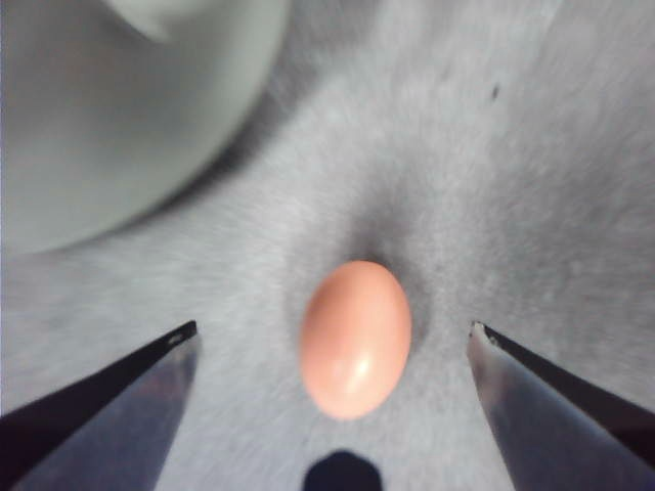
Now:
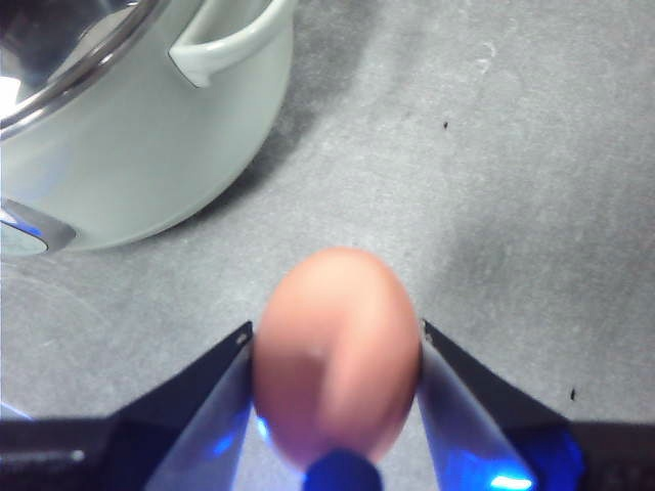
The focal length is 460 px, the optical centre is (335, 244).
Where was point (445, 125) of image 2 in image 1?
[495, 92]
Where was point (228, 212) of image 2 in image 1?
[202, 202]
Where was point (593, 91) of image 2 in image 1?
out of view
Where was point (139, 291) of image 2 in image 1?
[85, 303]
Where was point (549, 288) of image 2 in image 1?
[627, 322]
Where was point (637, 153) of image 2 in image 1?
out of view
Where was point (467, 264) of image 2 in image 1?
[519, 285]
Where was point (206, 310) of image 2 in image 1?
hidden
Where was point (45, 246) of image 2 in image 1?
out of view
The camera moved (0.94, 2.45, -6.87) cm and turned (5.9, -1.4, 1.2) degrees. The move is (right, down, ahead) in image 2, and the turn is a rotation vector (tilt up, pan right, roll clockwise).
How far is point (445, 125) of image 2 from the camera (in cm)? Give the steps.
Same point in image 1: (495, 92)
Lens distortion: small
Without the rotation = (495, 92) rotated by (-5.9, 1.4, -1.2) degrees = (500, 139)
Parallax in x = 500 − 445 = 55 px
Pixels from centre = 500 − 335 = 165 px
Depth = (focal length × move right − pixels from centre × move ahead) / parallax = (460 × 0.94 − 165 × (-6.87)) / 55 = (432.4 − (-1133.55)) / 55 = 1565.95 / 55 = 28.5 cm
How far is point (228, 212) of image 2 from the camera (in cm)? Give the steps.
Same point in image 1: (202, 202)
Lens distortion: small
Without the rotation = (202, 202) rotated by (-5.9, 1.4, -1.2) degrees = (214, 252)
Parallax in y = 252 − 212 = 40 px
Pixels from centre = 252 − 244 = 8 px
Depth = (focal length × move down − pixels from centre × move ahead) / parallax = (460 × 2.45 − 8 × (-6.87)) / 40 = (1127 − (-54.96)) / 40 = 1181.96 / 40 = 29.5 cm
